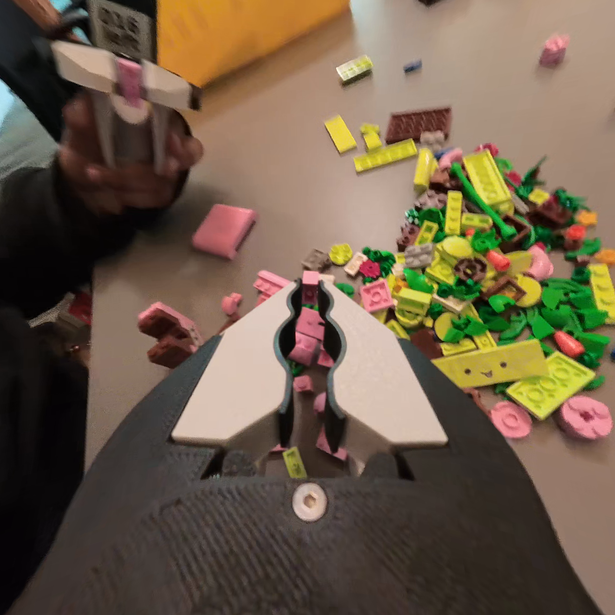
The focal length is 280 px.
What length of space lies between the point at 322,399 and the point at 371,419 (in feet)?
0.273

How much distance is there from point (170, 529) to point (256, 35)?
0.487 m

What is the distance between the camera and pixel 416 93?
25.1cm

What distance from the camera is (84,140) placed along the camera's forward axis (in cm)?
20.1

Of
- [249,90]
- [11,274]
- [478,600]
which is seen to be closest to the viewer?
[478,600]

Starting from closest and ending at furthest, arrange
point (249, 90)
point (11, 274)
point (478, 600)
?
point (478, 600) → point (11, 274) → point (249, 90)

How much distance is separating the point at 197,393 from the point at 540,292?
6.47 inches

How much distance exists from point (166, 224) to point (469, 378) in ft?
0.932

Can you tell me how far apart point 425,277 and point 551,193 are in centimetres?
10.2

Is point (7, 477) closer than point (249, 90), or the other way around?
point (7, 477)

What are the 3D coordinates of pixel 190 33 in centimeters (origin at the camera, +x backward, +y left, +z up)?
(-33.2, 13.6, 32.0)

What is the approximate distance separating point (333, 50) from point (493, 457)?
42.6cm

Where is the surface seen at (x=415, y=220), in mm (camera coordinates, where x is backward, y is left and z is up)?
(-183, -71, 57)

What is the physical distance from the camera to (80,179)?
23.6 cm

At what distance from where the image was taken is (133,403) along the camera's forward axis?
0.655ft

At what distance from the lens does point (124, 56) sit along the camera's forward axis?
0.217 m

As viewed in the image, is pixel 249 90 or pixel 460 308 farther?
pixel 249 90

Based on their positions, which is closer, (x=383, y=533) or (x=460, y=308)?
(x=383, y=533)

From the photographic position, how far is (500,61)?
9.27 inches

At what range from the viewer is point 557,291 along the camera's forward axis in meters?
0.139

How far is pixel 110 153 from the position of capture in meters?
0.176

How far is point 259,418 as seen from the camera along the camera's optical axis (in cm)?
6.8

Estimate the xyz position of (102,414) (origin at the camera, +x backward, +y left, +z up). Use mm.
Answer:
(-204, 146, -77)
